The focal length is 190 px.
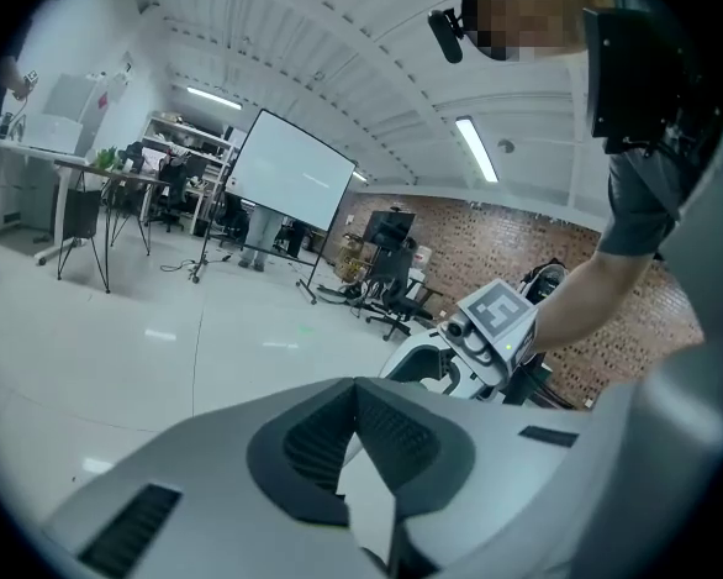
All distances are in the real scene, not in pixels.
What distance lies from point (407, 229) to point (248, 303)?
3574 mm

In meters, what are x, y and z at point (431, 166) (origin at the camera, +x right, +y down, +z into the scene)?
(1.957, -3.398, 4.349)

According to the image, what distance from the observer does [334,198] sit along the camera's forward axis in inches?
105.00

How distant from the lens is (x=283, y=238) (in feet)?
17.226

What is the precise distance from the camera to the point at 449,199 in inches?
173.42

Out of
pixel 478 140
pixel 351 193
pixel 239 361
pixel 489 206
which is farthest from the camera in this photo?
pixel 351 193

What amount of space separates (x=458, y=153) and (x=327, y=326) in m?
4.291

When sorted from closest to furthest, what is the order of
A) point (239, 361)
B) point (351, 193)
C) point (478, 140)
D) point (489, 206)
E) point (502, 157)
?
point (239, 361) → point (478, 140) → point (502, 157) → point (489, 206) → point (351, 193)

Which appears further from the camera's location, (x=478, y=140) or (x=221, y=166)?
(x=221, y=166)

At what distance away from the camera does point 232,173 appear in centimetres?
172.9

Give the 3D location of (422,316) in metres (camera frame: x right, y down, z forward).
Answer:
(0.950, 0.429, 2.814)

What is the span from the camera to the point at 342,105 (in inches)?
119.78

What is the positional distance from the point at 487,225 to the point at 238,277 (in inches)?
201.38

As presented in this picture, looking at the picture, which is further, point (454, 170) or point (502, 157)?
point (454, 170)

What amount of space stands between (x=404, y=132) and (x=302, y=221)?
3.312 metres

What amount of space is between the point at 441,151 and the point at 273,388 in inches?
206.79

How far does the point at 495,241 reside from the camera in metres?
3.539

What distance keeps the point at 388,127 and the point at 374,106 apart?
67.0 centimetres

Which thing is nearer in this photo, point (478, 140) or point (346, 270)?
point (478, 140)

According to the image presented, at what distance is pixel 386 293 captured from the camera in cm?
289.0

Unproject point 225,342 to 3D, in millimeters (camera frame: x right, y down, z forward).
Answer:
(-1130, 459, 1321)

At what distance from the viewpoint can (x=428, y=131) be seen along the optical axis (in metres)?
3.045

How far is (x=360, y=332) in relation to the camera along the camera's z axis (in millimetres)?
2704
